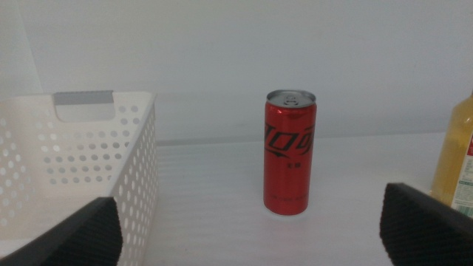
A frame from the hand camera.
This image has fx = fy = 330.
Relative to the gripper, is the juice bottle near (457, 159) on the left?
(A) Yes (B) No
(B) No
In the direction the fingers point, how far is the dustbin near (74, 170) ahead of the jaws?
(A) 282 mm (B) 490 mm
(A) 282 mm
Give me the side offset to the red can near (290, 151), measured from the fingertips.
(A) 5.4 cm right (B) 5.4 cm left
(A) 5.4 cm right
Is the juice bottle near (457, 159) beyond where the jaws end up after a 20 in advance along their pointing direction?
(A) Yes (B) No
(B) No
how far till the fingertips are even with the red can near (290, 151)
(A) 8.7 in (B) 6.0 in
(A) 8.7 in
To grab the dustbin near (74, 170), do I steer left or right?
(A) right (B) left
(B) left
